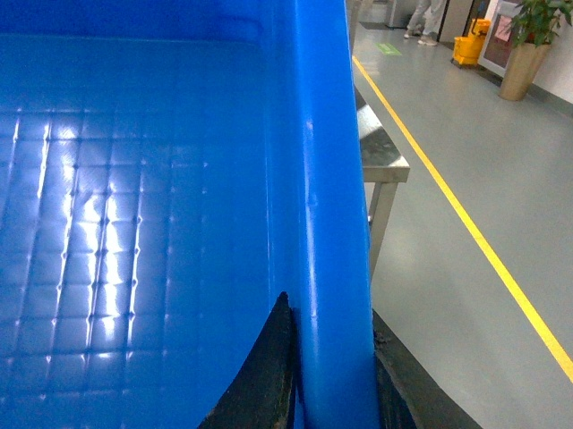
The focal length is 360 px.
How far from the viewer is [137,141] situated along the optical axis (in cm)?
25.2

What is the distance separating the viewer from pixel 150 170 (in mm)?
247

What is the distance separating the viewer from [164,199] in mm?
243

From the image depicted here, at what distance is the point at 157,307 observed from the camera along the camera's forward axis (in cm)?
22.3

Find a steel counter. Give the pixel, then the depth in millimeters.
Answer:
[380,161], 803 millimeters

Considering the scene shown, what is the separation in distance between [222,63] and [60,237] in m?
0.167

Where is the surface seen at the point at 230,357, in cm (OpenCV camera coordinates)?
(-3.8, 8.2, 21.5)

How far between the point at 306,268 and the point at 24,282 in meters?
0.222

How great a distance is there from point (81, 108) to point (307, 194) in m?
0.242

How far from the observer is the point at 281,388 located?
6.7 cm

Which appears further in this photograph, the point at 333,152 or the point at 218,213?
the point at 218,213

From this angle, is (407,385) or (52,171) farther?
(52,171)

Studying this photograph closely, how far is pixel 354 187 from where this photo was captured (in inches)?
3.33

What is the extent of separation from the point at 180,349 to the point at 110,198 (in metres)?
0.111

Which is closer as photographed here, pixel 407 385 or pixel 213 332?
pixel 407 385

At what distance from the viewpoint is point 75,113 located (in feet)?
0.832

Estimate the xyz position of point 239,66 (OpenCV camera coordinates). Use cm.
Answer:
(-4.1, -11.9, 27.3)

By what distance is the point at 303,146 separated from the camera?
0.288 feet
